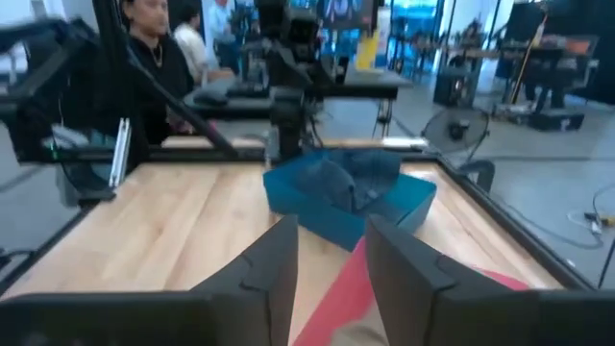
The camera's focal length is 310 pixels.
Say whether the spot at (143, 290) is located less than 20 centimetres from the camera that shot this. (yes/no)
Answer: no
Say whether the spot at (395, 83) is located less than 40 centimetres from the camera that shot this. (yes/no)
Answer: no
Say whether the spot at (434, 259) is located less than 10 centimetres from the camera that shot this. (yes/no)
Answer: yes
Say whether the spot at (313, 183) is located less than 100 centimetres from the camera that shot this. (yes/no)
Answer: yes
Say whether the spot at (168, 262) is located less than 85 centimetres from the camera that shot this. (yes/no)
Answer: yes
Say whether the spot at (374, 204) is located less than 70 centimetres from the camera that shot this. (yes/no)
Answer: yes
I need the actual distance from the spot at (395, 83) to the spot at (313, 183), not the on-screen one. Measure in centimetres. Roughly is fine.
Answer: 63
